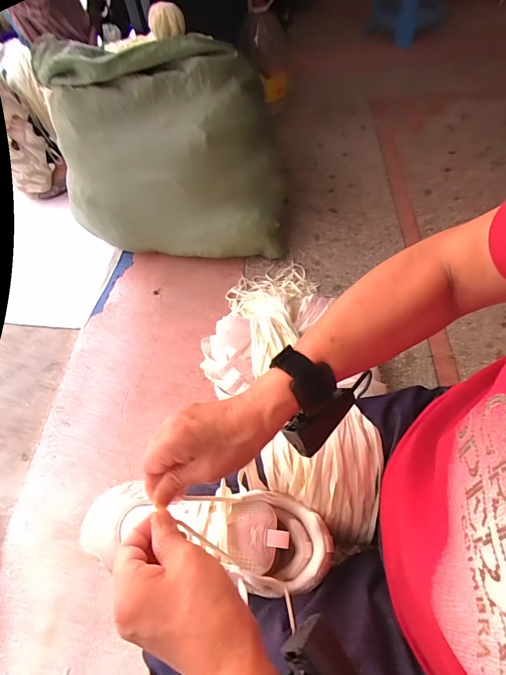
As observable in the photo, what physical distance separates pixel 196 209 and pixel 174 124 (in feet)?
0.707

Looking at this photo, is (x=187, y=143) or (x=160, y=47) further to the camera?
(x=187, y=143)

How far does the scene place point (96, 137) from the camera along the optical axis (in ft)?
3.071

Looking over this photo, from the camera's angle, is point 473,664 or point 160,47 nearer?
point 473,664

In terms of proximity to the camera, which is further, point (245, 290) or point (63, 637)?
point (245, 290)

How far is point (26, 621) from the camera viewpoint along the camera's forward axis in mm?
726

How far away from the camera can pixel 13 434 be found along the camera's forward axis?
96.3cm

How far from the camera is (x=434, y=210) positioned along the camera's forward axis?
129.3 centimetres

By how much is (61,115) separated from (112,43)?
29.1 centimetres

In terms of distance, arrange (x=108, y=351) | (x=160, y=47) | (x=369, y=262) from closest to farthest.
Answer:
1. (x=160, y=47)
2. (x=108, y=351)
3. (x=369, y=262)

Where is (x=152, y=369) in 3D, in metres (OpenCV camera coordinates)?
(-0.287, 0.091, 1.007)

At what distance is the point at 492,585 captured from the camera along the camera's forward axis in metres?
0.171

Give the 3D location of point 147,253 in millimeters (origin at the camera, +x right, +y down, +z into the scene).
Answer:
(-365, -292, 1225)

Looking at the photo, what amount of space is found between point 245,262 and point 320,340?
938 mm

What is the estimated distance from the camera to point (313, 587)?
14.25 inches

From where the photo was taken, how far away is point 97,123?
923 mm

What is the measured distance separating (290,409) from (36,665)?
0.847 m

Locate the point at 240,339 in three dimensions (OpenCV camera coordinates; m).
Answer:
(-0.028, 0.004, 0.818)

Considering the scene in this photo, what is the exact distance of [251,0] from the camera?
137.5cm

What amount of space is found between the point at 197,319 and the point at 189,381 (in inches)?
7.97

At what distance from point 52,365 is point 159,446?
3.169 ft

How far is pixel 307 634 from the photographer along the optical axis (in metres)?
0.224

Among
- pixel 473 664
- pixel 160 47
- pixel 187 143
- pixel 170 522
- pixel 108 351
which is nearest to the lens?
pixel 473 664
